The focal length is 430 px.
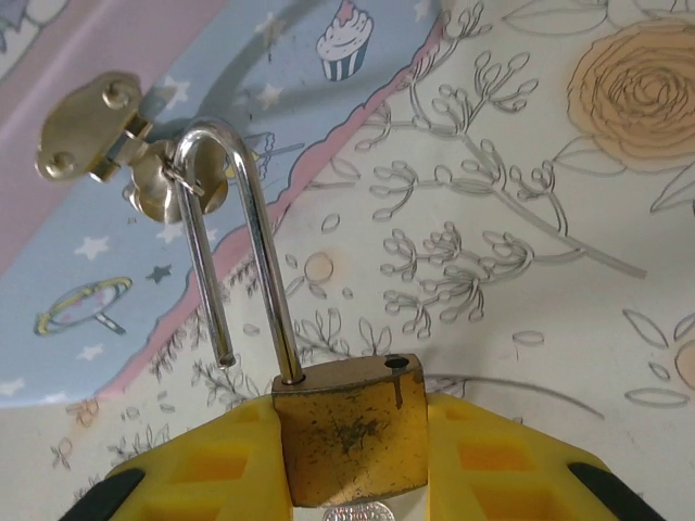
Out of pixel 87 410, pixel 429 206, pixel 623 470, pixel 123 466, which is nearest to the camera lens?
pixel 123 466

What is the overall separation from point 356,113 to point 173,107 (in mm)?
57

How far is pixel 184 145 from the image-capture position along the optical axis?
81 millimetres

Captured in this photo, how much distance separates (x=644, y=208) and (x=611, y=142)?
0.018 meters

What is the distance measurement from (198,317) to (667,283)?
0.127 meters

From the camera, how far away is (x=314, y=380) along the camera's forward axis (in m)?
0.084

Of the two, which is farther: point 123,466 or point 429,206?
point 429,206

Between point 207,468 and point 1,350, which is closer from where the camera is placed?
point 207,468

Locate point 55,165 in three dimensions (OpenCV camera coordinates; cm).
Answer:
(-5.0, -1.6, 7.2)

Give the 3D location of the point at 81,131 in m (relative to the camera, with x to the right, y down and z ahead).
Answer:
(-0.046, -0.022, 0.072)

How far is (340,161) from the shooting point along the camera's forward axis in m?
0.130

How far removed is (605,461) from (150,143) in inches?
4.58

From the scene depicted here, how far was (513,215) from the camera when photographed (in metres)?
0.108

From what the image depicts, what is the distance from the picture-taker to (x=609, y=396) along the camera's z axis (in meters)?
0.092

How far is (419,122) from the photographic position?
123 mm

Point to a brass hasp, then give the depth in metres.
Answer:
[87, 125], 0.072 metres

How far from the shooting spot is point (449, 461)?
0.065m

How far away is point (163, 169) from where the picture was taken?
0.273 ft
